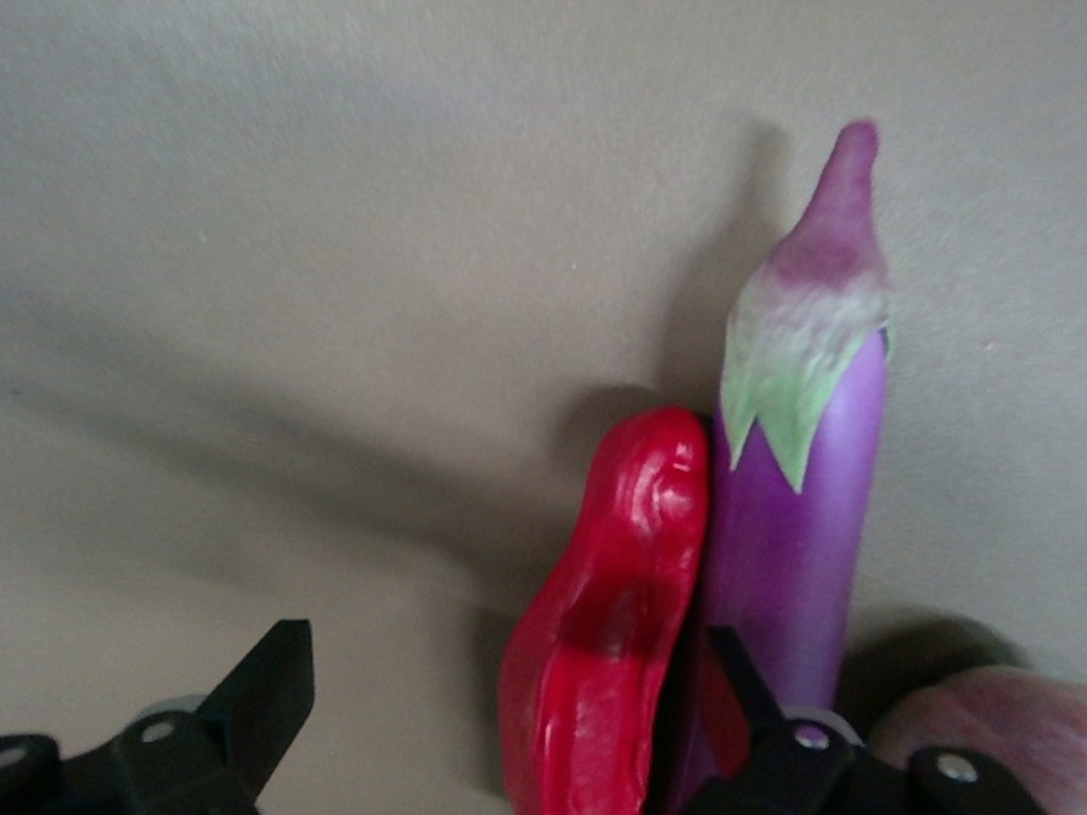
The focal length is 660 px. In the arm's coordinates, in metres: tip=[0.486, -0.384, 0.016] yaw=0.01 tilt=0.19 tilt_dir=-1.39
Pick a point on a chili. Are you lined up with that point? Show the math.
Chili: at (612, 646)
Where the gripper would land: (507, 663)
Offset right in the picture ~ 0.025 m
Offset up in the picture ~ 0.011 m
Picture right, in the arm's axes = (cos(yaw), sin(yaw)) = (cos(0.01), sin(0.01)) = (1.000, 0.010)
Picture up, in the arm's axes = (-sin(yaw), cos(yaw)) = (-0.010, 1.000)
Move = offset right * picture right + offset up * picture up = 0.025 * (1.000, 0.010) + 0.011 * (-0.010, 1.000) = (0.025, 0.011) m
Goal = tip + move = (0.486, -0.384) + (0.025, 0.011) = (0.511, -0.373) m
Length of the move = sqrt(0.025**2 + 0.011**2) = 0.027 m
Lined up (within 0.02 m)? 0.027 >= 0.02, so no
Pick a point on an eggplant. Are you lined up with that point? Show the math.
Eggplant: at (799, 510)
Where the gripper would land: (507, 663)
Offset right in the picture ~ 0.061 m
Offset up in the picture ~ 0.048 m
Picture right, in the arm's axes = (cos(yaw), sin(yaw)) = (cos(0.01), sin(0.01)) = (1.000, 0.010)
Picture up, in the arm's axes = (-sin(yaw), cos(yaw)) = (-0.010, 1.000)
Move = offset right * picture right + offset up * picture up = 0.061 * (1.000, 0.010) + 0.048 * (-0.010, 1.000) = (0.061, 0.049) m
Goal = tip + move = (0.486, -0.384) + (0.061, 0.049) = (0.547, -0.335) m
Length of the move = sqrt(0.061**2 + 0.049**2) = 0.078 m
Lined up (within 0.02 m)? 0.078 >= 0.02, so no
